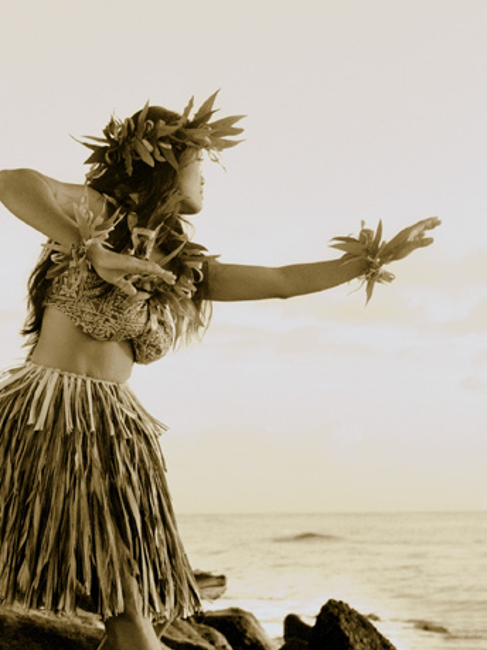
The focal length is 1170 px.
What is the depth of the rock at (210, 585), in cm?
865.6
